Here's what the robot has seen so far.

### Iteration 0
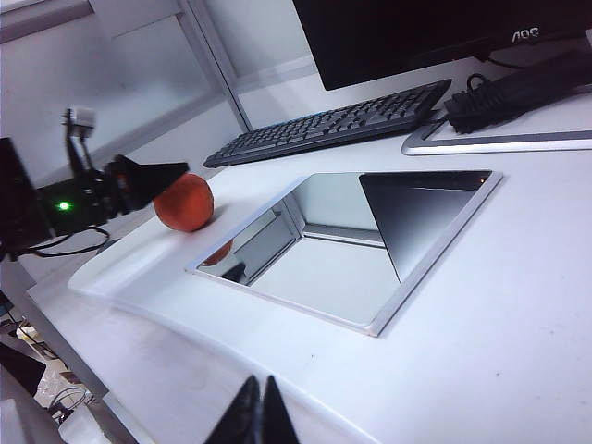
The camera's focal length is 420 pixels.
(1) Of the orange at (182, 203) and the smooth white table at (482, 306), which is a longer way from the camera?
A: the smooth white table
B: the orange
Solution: B
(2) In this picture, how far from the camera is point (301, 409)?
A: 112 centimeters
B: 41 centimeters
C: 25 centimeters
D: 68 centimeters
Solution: C
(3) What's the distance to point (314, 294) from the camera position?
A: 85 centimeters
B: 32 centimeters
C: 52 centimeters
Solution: B

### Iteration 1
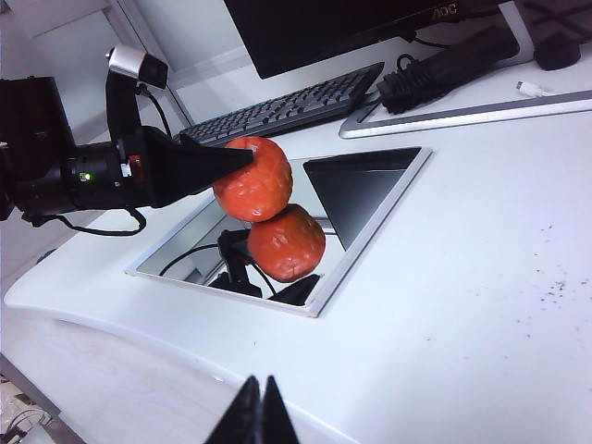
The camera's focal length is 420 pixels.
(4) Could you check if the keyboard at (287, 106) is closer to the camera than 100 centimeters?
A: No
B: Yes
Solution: B
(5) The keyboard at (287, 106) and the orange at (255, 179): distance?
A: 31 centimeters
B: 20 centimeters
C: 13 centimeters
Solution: A
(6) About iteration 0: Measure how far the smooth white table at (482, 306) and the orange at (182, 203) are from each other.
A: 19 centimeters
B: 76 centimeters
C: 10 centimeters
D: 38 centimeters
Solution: D
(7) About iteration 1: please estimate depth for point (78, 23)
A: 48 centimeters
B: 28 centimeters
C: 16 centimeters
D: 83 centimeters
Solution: D
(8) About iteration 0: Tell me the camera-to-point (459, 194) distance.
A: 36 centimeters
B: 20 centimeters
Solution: A
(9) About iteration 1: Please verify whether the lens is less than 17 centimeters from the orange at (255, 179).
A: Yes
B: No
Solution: B
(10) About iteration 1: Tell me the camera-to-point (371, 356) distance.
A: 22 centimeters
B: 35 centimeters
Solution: A
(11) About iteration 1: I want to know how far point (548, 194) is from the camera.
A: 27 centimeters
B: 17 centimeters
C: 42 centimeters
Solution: A
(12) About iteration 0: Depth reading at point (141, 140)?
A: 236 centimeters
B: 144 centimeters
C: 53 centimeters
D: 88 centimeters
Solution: D
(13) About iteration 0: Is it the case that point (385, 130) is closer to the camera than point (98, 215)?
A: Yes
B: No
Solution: B
